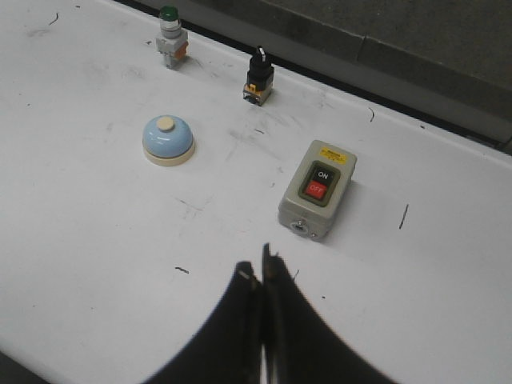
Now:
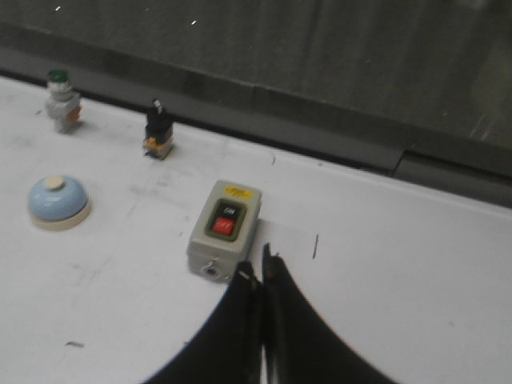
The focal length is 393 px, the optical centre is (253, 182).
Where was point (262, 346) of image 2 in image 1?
on the gripper
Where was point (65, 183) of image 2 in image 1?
[175, 125]
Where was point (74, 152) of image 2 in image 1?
[180, 89]
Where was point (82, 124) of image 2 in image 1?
[188, 59]
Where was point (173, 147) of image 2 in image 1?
[271, 92]
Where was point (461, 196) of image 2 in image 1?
out of view
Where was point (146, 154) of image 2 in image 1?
[245, 97]
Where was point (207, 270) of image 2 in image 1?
[296, 226]
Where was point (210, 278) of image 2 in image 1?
[298, 232]
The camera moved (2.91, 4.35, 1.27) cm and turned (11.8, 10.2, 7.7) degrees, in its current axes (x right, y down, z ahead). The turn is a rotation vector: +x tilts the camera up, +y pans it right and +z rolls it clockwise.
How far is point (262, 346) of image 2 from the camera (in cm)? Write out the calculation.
In image 1: it moves with the camera, so can't triangulate
Depth by eye: about 10.1 cm
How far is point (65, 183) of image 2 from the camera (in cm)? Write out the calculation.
In image 1: (175, 125)
Lens distortion: small
Without the rotation = (175, 125) rotated by (-11.8, -10.2, -7.7) degrees = (98, 222)
Disparity in y = 222 - 183 = 39 px
Pixels from centre = 222 - 182 = 40 px
Depth = (focal length * move down - pixels from centre * move ahead) / disparity = (393 * 4.35 - 40 * 1.27) / 39 = (1709.55 - 50.8) / 39 = 1658.75 / 39 = 42.5 cm
